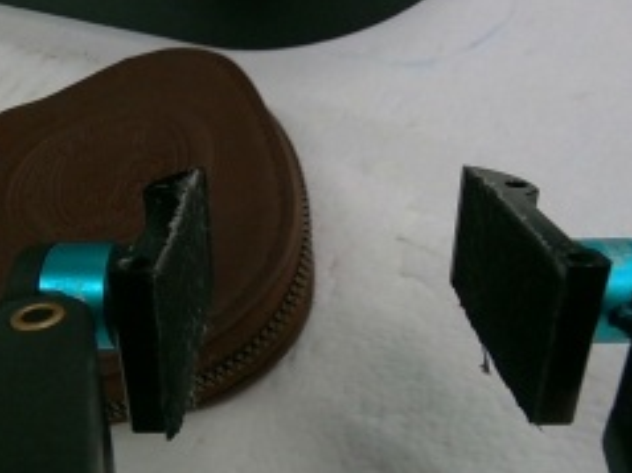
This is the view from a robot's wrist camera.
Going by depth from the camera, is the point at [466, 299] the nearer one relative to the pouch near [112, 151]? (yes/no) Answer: Yes.
